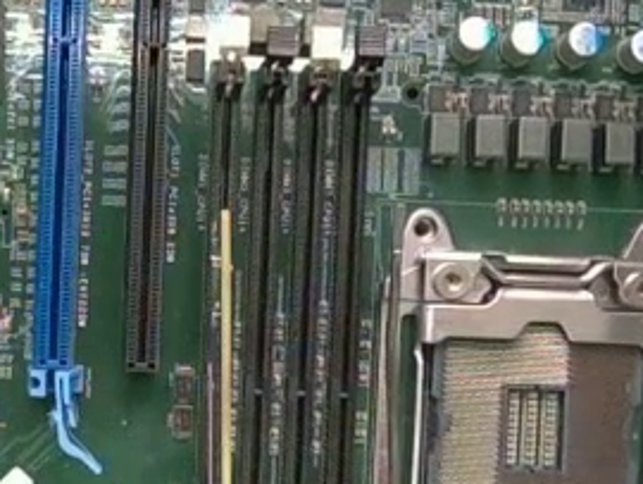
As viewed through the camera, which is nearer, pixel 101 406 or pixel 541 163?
pixel 101 406

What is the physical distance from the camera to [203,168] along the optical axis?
0.225 m

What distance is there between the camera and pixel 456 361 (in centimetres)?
23.1

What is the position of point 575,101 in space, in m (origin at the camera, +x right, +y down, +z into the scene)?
(0.060, -0.033, 0.243)

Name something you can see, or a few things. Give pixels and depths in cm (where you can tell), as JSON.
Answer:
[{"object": "ram", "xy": [227, 444]}, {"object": "square metal processor socket", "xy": [541, 430], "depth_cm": 23.5}]

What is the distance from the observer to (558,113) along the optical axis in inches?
9.51

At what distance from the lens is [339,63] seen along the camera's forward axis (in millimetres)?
215

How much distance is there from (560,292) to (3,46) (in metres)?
0.145

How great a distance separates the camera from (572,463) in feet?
0.770

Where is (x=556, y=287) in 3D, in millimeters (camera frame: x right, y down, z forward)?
(55, 11, 236)

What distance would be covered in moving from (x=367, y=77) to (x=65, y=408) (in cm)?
10.2

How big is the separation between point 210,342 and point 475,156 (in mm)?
77

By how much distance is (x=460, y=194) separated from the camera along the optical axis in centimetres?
23.7

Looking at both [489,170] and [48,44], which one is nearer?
[48,44]

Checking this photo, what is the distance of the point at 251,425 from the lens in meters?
0.221

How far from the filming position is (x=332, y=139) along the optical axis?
0.231 m
